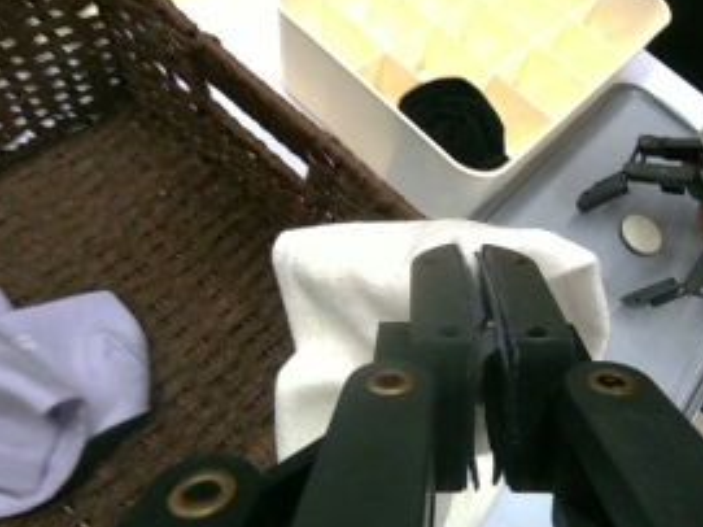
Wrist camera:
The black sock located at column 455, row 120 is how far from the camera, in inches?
About 14 inches.

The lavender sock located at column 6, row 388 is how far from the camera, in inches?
About 10 inches.

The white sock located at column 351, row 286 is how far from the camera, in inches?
About 6 inches.

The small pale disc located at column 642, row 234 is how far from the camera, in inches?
About 17 inches.

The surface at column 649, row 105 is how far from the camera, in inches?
About 20 inches.

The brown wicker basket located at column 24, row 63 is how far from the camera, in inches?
About 13 inches.

